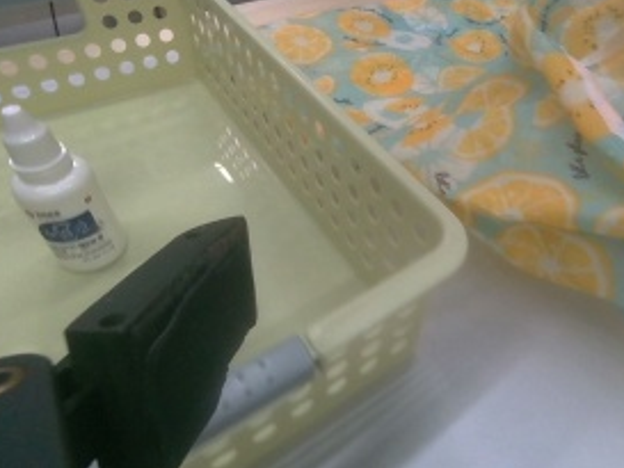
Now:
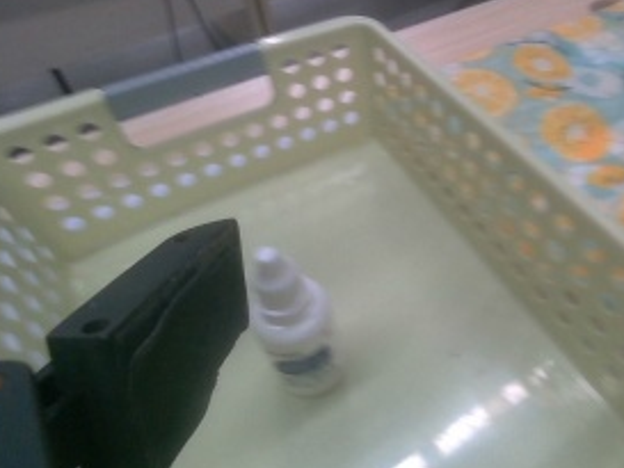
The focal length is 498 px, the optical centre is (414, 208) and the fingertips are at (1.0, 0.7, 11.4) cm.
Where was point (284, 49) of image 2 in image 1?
out of view
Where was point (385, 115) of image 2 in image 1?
[201, 54]
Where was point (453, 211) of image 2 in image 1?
[260, 141]
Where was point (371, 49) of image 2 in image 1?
out of view
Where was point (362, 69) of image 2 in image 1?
[177, 9]
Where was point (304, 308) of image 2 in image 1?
[63, 170]
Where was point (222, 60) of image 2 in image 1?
out of view
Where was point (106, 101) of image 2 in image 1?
out of view
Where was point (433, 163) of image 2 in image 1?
[243, 100]
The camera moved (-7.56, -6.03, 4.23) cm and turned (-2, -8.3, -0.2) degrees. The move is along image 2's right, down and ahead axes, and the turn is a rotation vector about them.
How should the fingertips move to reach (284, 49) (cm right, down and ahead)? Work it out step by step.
Same point in image 1: out of view, so can't triangulate
Estimated depth ≈ 26.4 cm
Right of the camera = (x - centre x) · depth / focal length = (284 - 414) · 26.4 / 498 = -6.9 cm
Down from the camera = (y - centre y) · depth / focal length = (49 - 208) · 26.4 / 498 = -8.4 cm
Offset = (right, down, depth) - fingertips = (-6.9, -8.4, 26.4) - (1.0, 0.7, 11.4) = (-7.9, -9.1, 15.0) cm
Between the fingers? no
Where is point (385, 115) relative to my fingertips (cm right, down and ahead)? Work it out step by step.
Same point in image 1: (201, 54)
Lens distortion: small
With the camera's turn undone = (201, 54) rotated by (2, 8.3, 0.2) degrees = (281, 42)
Shift in x = 281 - 385 = -104 px
Pixels from centre = 281 - 414 = -133 px
Depth = (focal length · move right - pixels from centre · move ahead) / shift = (498 · (-7.56) - (-133) · 4.23) / (-104) = (-3764.88 - (-562.59)) / (-104) = -3202.29 / (-104) = 30.8 cm
Right of the camera = (x - centre x) · depth / focal length = (385 - 414) · 30.8 / 498 = -1.8 cm
Down from the camera = (y - centre y) · depth / focal length = (115 - 208) · 30.8 / 498 = -5.8 cm
Offset = (right, down, depth) - fingertips = (-1.8, -5.8, 30.8) - (1.0, 0.7, 11.4) = (-2.8, -6.5, 19.4) cm
Between the fingers? no
